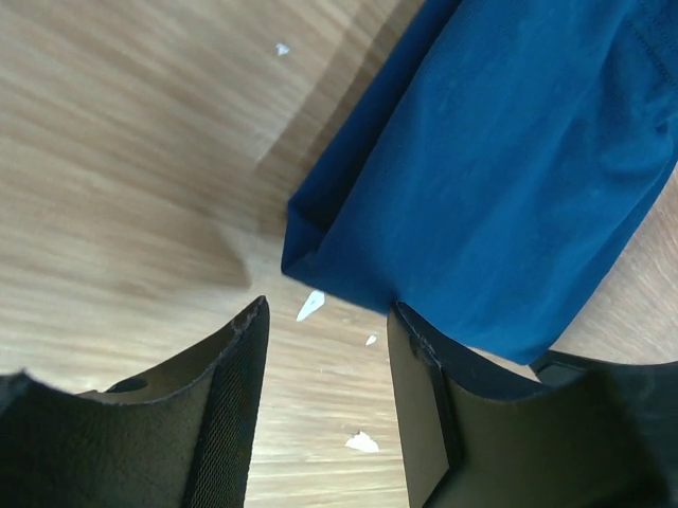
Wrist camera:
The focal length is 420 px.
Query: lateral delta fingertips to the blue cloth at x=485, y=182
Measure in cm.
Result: right 6.5
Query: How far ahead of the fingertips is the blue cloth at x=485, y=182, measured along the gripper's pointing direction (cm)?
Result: 5.3
